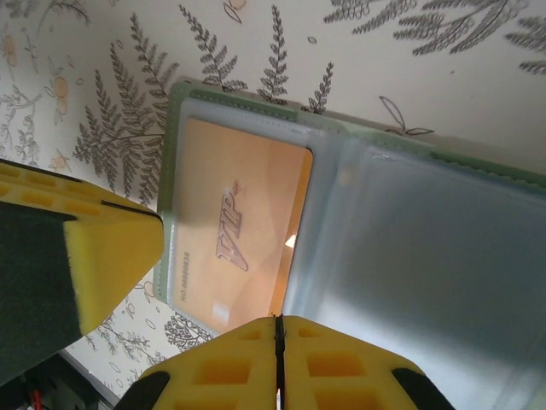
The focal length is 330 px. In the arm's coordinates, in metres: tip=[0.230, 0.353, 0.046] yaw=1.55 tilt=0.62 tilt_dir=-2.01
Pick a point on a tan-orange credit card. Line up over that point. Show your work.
Tan-orange credit card: at (243, 181)
Going straight down, the gripper lands at: (318, 296)
Error right in the picture ≈ -0.032 m
Error up in the picture ≈ 0.037 m
Picture right, in the arm's axes = (cos(yaw), sin(yaw)) = (cos(1.55), sin(1.55)) = (0.021, 1.000)
Picture up, in the arm's axes = (-sin(yaw), cos(yaw)) = (-1.000, 0.021)
Move = error right × picture right + error up × picture up = -0.032 × (0.021, 1.000) + 0.037 × (-1.000, 0.021) = (-0.038, -0.031) m
Target = tip + move = (0.230, 0.353) + (-0.038, -0.031) = (0.192, 0.322) m
Distance to move = √((-0.038)² + (-0.031)²) = 0.049 m
Lined up to begin with (within 0.02 m)? 0.049 ≥ 0.02, so no
